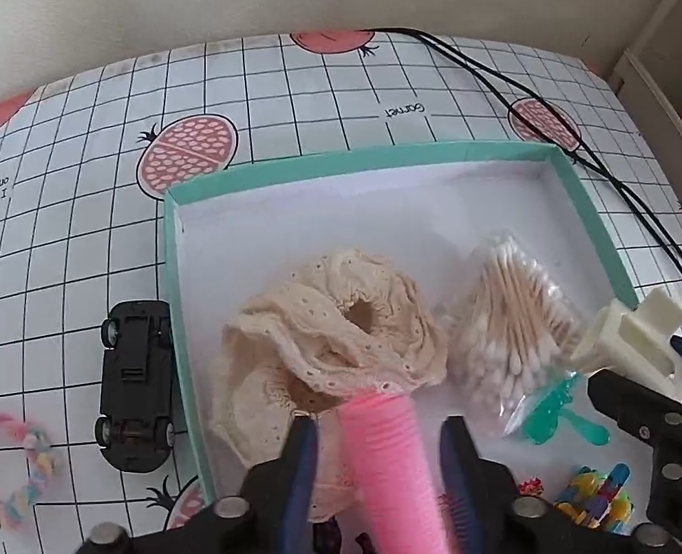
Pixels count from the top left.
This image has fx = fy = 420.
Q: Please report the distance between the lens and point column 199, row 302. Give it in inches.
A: Roughly 8.0 inches.
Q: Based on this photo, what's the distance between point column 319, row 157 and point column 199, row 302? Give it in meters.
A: Roughly 0.098 meters.
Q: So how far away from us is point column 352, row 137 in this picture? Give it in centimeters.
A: Roughly 26.2 centimeters.
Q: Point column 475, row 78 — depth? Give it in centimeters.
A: Roughly 30.3 centimeters.
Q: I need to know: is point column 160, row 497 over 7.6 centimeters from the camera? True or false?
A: True.
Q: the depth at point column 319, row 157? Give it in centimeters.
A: Roughly 22.2 centimeters.
